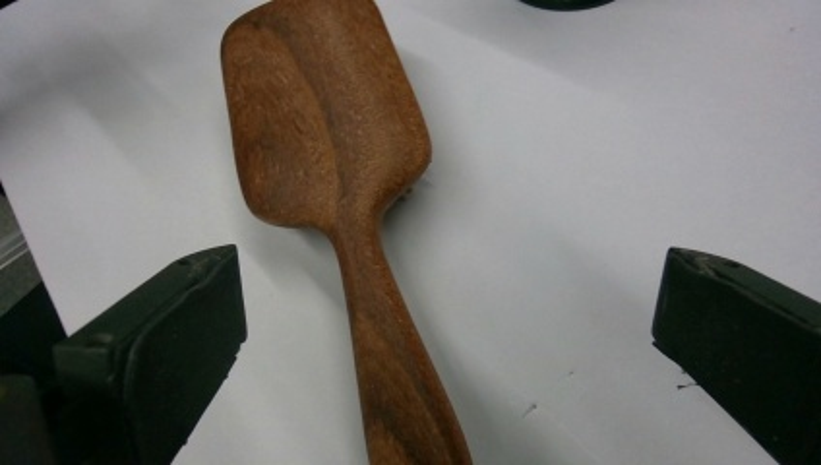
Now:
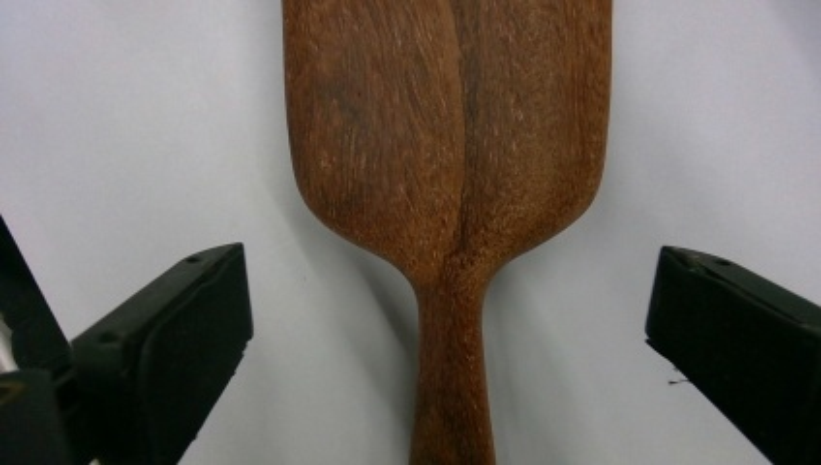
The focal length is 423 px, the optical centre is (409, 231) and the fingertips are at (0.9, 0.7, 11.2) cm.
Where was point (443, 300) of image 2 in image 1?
[344, 231]
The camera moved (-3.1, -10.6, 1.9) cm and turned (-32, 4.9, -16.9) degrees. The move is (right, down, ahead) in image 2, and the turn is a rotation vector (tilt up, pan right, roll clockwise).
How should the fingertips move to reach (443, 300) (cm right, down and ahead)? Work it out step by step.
In image 1: (344, 231)
Lens distortion: small
Corrected for the turn = (344, 231) rotated by (32, -4.9, 16.9) degrees = (333, -64)
Shift in y = -64 - 300 = -364 px
Pixels from centre = -64 - 231 = -295 px
Depth = (focal length * move down - pixels from centre * move ahead) / shift = (423 * (-10.6) - (-295) * 1.9) / (-364) = (-4483.8 - (-560.5)) / (-364) = -3923.3 / (-364) = 10.8 cm
Right of the camera = (x - centre x) * depth / focal length = (443 - 409) * 10.8 / 423 = 0.9 cm
Down from the camera = (y - centre y) * depth / focal length = (300 - 231) * 10.8 / 423 = 1.8 cm
Offset = (right, down, depth) - fingertips = (0.9, 1.8, 10.8) - (0.9, 0.7, 11.2) = (0.0, 1.1, -0.4) cm
Between the fingers? yes
